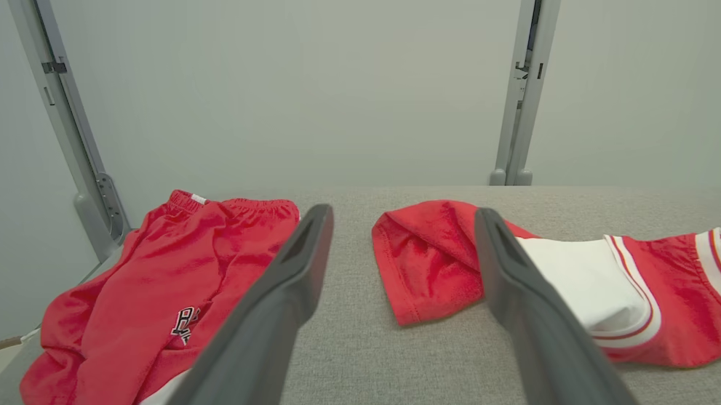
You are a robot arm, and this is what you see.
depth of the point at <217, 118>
The depth of the point at <217, 118> is 84.1 cm.

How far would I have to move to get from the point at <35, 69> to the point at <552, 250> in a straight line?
The 3D distance between the point at <35, 69> and the point at <552, 250> comes to 90.8 cm.

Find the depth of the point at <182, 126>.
The distance between the lens and the point at <182, 126> is 85.2 cm.

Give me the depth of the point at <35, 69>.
The camera sees the point at <35, 69> at a depth of 68.1 cm.

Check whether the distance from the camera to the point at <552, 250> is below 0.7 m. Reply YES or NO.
YES

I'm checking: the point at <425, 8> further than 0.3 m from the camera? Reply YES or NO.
YES

